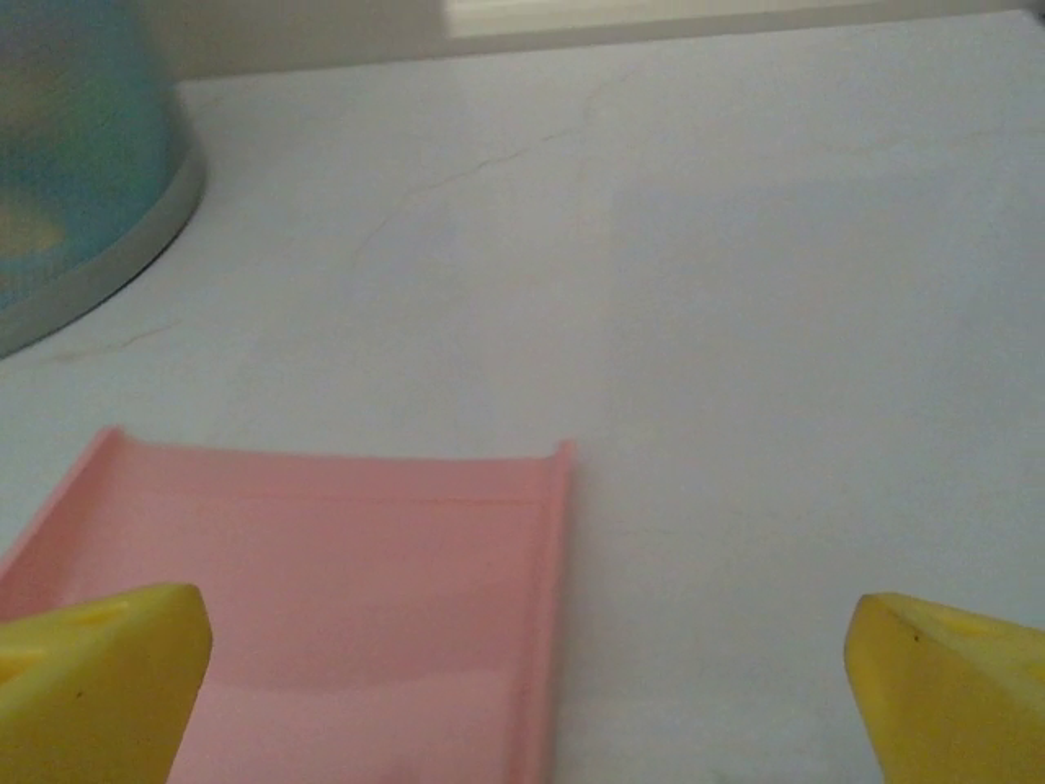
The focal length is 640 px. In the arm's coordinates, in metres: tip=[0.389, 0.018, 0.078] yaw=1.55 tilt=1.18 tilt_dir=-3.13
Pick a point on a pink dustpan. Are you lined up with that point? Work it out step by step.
Pink dustpan: pixel (382, 592)
Spot straight below the gripper: (549, 730)
Gap right in the image ≈ -0.043 m
Gap up in the image ≈ 0.033 m
Image right, in the arm's axes = (cos(yaw), sin(yaw)) = (cos(1.55), sin(1.55)) = (0.021, 1.000)
Image up, in the arm's axes = (-sin(yaw), cos(yaw)) = (-1.000, 0.021)
Move = gap right · image right + gap up · image up = -0.043 · (0.021, 1.000) + 0.033 · (-1.000, 0.021) = (-0.034, -0.042) m
Target = tip + move = (0.389, 0.018) + (-0.034, -0.042) = (0.355, -0.024) m
Length of the move = √((-0.034)² + (-0.042)²) = 0.054 m
Lined up (within 0.02 m)? 0.054 ≥ 0.02, so no
